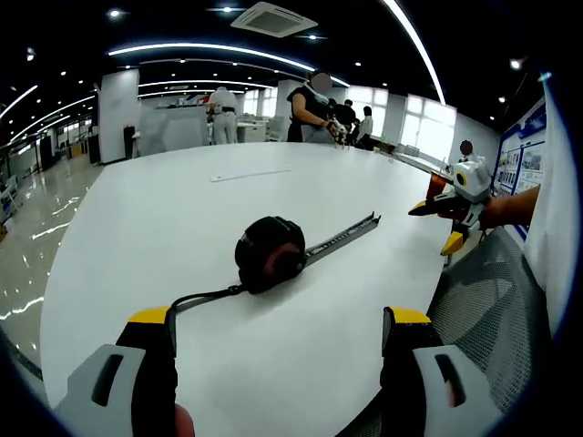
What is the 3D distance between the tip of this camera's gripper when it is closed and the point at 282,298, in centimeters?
11.5

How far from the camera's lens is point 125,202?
0.367m

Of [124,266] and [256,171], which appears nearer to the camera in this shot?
[124,266]

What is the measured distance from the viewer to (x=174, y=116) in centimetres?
85.4

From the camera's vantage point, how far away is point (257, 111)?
227.01 inches

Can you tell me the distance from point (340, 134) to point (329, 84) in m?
0.606

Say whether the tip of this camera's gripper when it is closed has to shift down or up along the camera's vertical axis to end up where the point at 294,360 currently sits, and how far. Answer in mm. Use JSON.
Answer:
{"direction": "down", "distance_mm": 79}

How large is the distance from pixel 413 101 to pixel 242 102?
5491mm

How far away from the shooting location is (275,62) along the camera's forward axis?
394.8 cm

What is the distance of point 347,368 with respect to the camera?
0.148 metres

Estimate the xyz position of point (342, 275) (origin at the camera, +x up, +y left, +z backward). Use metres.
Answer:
(-0.079, -0.082, -0.269)

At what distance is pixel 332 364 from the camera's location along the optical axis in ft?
0.500

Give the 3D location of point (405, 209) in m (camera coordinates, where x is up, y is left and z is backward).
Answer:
(0.038, -0.377, -0.530)

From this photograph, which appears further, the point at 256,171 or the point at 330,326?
the point at 256,171

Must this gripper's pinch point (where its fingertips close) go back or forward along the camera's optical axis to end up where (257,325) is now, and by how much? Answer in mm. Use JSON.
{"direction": "forward", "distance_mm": 71}

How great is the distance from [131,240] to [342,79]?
6444 millimetres

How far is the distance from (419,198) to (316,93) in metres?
1.309

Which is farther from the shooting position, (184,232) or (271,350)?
(184,232)

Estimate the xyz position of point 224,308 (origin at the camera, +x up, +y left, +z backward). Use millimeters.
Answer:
(-100, 73, -199)

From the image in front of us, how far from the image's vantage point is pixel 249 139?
10.573 ft

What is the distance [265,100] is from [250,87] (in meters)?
0.756

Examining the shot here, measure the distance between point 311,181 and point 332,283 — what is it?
42.7 cm

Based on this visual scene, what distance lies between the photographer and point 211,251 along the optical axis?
279 millimetres

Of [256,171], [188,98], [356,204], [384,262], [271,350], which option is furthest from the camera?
[188,98]

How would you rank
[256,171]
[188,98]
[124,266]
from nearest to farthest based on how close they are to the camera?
[124,266] → [256,171] → [188,98]

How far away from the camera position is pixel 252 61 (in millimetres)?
3741

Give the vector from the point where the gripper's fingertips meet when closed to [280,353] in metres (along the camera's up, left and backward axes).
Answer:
(-0.074, 0.011, -0.045)
